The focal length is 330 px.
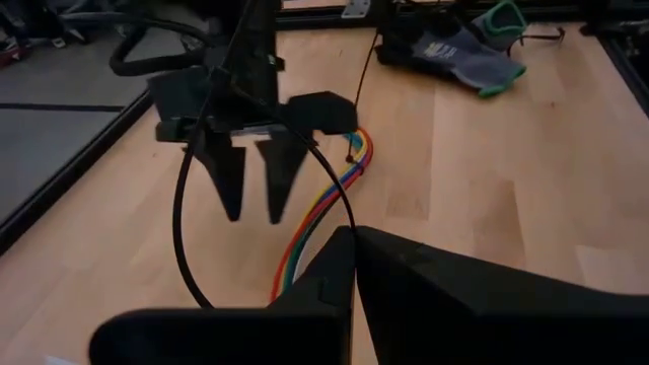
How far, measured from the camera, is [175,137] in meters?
0.276

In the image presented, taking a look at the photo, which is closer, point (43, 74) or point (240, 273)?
point (240, 273)

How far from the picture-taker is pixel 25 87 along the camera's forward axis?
2.640 m

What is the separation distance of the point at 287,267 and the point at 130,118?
0.407 meters

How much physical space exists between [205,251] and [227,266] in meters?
0.034

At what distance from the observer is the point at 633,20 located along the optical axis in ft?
1.780

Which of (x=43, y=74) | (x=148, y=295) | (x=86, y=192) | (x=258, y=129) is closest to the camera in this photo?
(x=258, y=129)

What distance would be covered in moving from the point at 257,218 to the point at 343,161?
0.411 feet

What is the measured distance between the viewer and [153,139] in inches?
19.58

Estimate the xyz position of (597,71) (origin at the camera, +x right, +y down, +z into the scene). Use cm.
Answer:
(38.7, -16.3, 46.3)

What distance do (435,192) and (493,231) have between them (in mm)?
71

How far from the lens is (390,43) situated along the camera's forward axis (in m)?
0.542

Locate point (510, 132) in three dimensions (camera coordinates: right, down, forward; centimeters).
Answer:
(22.7, -6.6, 40.3)

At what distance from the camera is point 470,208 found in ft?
1.091

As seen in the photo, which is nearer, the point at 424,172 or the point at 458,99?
the point at 424,172

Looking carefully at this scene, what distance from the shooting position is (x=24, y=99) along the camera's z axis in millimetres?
2498

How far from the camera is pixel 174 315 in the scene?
0.114 ft

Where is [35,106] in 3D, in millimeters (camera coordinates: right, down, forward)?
(-2139, -578, 2393)

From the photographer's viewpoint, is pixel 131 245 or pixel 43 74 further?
pixel 43 74

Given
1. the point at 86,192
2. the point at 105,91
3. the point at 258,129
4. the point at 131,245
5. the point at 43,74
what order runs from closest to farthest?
the point at 258,129 < the point at 131,245 < the point at 86,192 < the point at 105,91 < the point at 43,74

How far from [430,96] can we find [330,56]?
220mm

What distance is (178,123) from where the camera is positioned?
0.268 meters

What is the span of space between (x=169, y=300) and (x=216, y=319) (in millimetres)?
321
